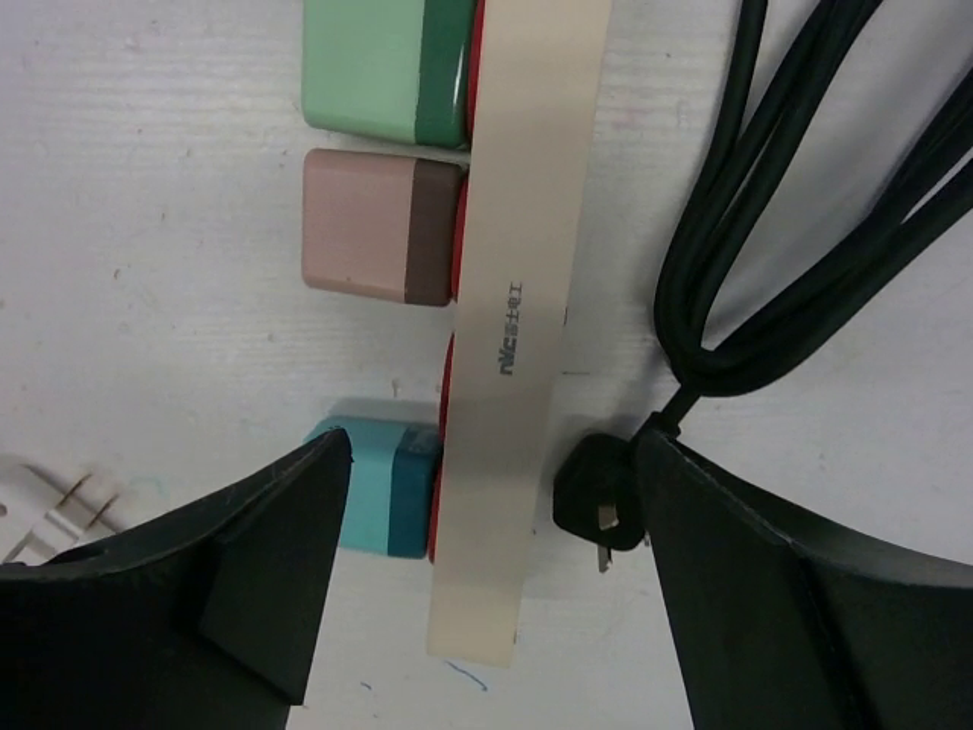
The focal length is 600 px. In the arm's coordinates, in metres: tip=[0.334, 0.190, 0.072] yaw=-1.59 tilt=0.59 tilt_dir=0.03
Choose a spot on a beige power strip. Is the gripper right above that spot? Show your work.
Beige power strip: pixel (517, 304)
Going straight down, the gripper lands at: (496, 424)
Gap right in the image ≈ 0.006 m
Gap up in the image ≈ 0.033 m
Image right, in the arm's axes = (cos(yaw), sin(yaw)) = (cos(-1.59), sin(-1.59)) = (-0.019, -1.000)
Image up, in the arm's axes = (-sin(yaw), cos(yaw)) = (1.000, -0.019)
Move = gap right × image right + gap up × image up = 0.006 × (-0.019, -1.000) + 0.033 × (1.000, -0.019) = (0.033, -0.007) m
Target = tip + move = (0.334, 0.190) + (0.033, -0.007) = (0.367, 0.183) m
Length of the move = √(0.033² + (-0.007)²) = 0.034 m
Lined up (within 0.02 m)? 0.034 ≥ 0.02, so no
